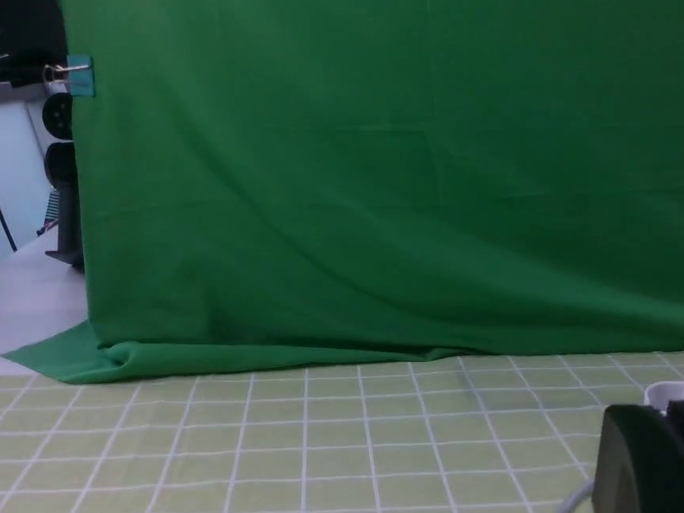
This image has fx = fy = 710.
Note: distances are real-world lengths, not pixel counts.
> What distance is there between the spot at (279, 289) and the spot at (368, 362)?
~11 cm
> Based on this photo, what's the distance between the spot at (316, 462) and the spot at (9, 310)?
~47 cm
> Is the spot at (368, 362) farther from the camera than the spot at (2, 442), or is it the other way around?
The spot at (368, 362)
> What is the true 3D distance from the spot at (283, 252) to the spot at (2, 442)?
~26 cm
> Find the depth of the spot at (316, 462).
~50 cm
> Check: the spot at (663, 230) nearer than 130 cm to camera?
Yes
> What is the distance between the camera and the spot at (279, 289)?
~65 cm
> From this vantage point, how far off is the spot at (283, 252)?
~65 cm
